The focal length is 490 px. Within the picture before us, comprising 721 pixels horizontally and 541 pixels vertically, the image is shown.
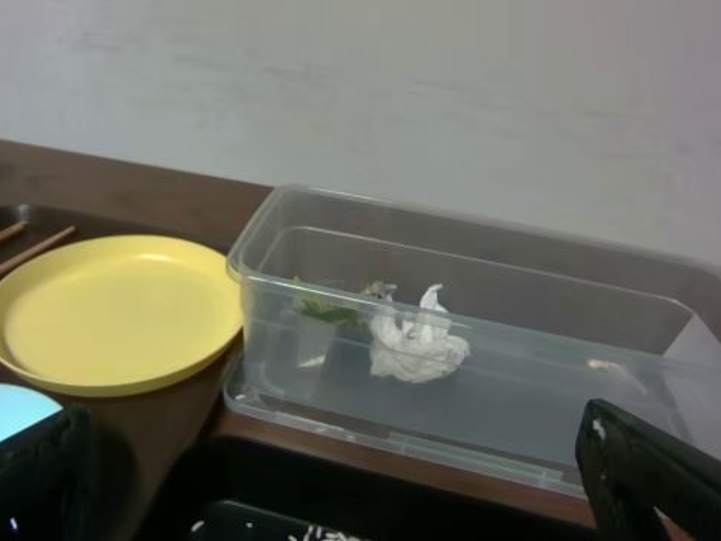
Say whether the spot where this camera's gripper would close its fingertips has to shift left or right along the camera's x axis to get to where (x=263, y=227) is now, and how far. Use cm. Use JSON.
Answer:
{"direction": "left", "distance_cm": 5.6}

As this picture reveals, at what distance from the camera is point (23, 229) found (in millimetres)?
441

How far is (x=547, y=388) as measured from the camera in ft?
0.91

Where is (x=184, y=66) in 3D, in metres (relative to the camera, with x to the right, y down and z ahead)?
(-0.210, -0.242, 0.562)

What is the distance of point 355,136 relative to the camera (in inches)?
22.75

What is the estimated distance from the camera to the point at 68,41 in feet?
1.84

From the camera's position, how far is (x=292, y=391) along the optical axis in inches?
12.24

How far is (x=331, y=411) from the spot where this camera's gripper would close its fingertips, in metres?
0.23

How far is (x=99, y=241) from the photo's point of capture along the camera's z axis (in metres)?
0.41

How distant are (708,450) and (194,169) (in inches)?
22.87

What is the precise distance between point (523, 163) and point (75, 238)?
48.1cm

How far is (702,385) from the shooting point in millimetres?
258

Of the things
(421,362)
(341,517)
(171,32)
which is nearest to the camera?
(341,517)

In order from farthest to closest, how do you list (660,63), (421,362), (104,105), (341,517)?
(104,105) > (660,63) > (421,362) > (341,517)

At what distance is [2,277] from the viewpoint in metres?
0.38

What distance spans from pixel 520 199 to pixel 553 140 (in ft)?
0.24

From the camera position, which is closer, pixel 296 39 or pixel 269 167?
pixel 296 39

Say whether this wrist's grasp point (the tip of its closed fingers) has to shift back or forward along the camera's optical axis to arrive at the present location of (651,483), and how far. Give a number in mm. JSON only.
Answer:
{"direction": "back", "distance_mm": 20}

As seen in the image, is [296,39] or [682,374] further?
[296,39]

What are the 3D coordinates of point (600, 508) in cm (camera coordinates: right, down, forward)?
(4.2, 4.2, 8.8)

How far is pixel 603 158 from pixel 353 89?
0.949 feet

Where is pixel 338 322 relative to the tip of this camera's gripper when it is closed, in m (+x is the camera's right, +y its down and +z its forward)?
(-0.006, -0.006, 0.175)

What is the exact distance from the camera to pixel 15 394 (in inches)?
9.00

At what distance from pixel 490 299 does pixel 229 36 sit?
1.346 ft

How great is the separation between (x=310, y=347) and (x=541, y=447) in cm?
15.3

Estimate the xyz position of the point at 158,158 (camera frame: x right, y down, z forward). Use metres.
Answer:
(-0.266, -0.147, 0.621)

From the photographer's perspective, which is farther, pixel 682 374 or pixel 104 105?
pixel 104 105
